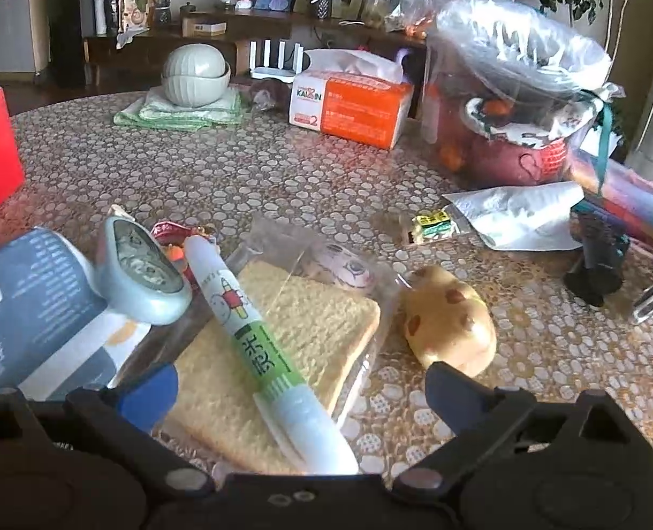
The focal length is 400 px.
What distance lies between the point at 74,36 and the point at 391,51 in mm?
1939

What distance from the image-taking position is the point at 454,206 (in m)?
0.364

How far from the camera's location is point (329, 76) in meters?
0.422

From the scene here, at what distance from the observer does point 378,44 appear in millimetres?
1450

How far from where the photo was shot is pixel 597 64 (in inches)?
12.11

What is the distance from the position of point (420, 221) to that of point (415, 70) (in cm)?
135.4

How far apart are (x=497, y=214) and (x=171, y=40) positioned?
1.925 m

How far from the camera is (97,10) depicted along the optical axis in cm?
171.6

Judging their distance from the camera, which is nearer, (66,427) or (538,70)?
(66,427)

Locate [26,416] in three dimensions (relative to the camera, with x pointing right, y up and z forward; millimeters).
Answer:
(-61, -31, 60)

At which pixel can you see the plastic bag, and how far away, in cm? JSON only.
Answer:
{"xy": [517, 40], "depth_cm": 30.7}

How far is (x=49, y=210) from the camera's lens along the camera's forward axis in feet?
0.953

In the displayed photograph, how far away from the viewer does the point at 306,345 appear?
0.610 feet

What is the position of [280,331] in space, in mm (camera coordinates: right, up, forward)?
(-22, -32, 190)

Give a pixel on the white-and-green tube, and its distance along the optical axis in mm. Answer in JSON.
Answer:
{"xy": [260, 340], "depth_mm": 167}

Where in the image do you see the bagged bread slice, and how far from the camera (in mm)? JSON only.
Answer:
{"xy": [314, 329], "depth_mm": 192}

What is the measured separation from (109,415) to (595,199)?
50.7 cm

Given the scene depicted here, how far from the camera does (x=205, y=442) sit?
15.5cm

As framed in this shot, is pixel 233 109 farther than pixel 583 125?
Yes

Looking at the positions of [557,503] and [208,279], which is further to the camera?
[208,279]
